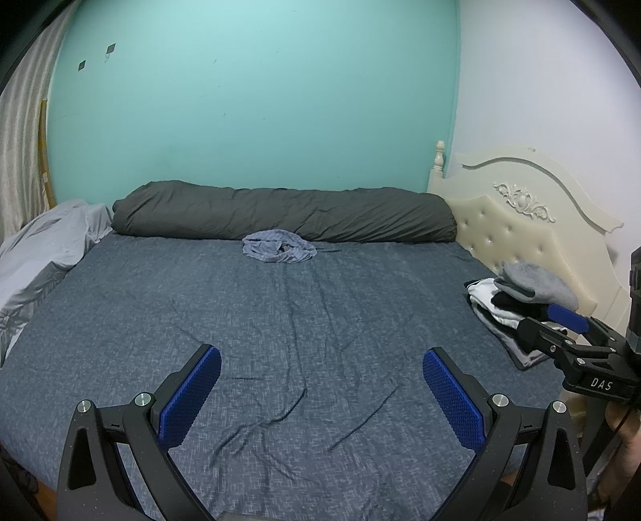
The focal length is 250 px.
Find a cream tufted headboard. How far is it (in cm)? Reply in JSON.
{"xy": [521, 217], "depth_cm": 76.9}
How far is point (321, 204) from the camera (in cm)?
114.1
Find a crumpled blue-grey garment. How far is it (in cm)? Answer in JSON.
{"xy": [279, 251], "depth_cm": 97.4}
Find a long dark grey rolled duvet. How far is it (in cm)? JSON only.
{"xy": [281, 217], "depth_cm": 106.3}
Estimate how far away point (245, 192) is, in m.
1.110
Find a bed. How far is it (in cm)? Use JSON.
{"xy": [281, 321], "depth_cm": 66.2}
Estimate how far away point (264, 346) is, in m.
0.577
